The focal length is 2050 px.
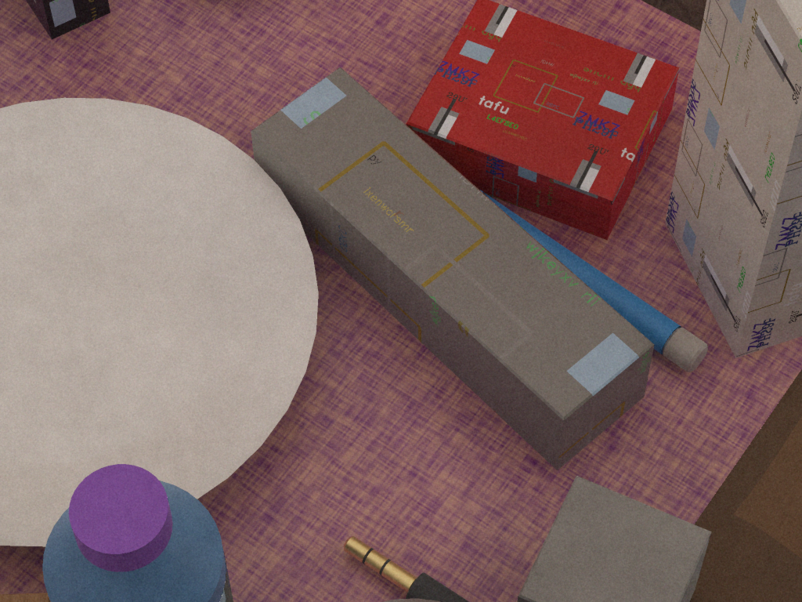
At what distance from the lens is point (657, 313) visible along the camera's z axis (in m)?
0.780

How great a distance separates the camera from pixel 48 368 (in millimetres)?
779

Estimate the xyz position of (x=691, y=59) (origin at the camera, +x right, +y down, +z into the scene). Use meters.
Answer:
(0.122, -0.101, 0.859)

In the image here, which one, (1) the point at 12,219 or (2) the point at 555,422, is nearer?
(2) the point at 555,422

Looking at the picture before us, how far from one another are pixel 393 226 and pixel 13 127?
0.165 meters

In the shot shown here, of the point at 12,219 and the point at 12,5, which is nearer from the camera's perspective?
the point at 12,219

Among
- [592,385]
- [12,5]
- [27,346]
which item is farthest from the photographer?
[12,5]

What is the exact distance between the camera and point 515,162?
0.797 metres

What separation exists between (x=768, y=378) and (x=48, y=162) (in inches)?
11.61

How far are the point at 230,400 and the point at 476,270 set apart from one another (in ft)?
0.338

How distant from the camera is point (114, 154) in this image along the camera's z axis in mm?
818

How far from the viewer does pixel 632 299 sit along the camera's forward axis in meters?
0.783

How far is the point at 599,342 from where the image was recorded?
2.430 ft

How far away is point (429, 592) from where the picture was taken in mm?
721

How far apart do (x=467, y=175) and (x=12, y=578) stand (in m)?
0.237

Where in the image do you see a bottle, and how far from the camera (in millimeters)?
(135,543), 613 millimeters

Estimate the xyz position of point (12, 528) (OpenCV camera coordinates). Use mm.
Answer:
(-137, 80, 726)

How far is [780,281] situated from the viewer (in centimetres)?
74.2
